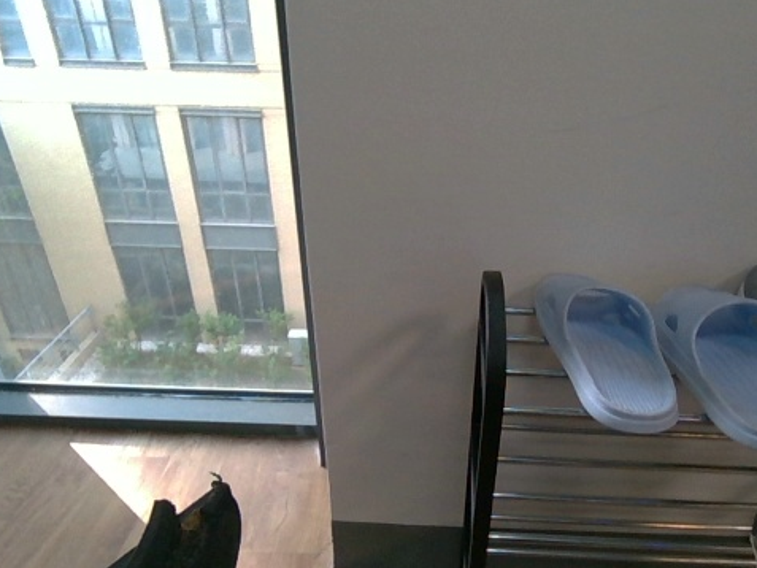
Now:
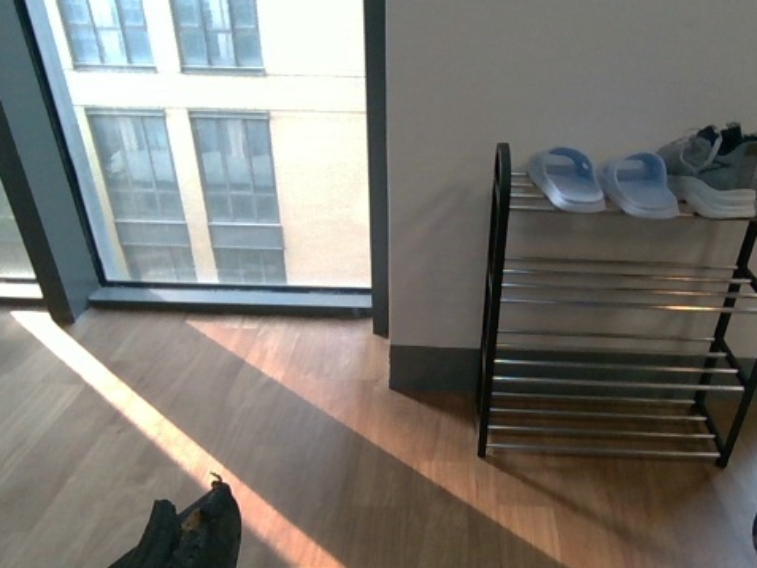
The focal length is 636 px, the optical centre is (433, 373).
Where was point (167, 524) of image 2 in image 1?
on the gripper
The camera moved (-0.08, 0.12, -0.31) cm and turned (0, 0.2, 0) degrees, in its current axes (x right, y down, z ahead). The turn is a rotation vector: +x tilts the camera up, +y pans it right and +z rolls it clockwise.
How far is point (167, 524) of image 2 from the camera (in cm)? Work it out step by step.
Same point in image 1: it moves with the camera, so can't triangulate
Estimated depth ~ 8.8 cm
